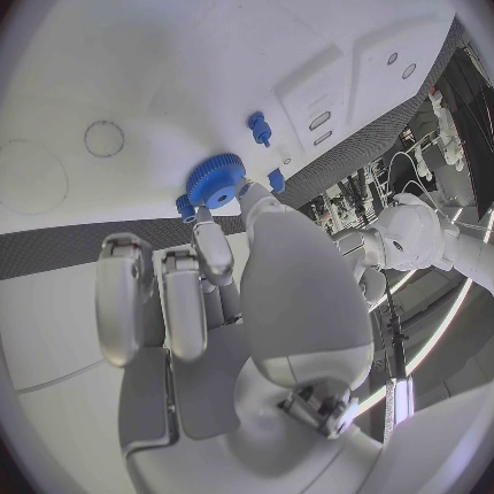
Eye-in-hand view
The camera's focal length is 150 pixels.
**check: width of the blue gear at (213, 184) < 5 inches?**
Yes.

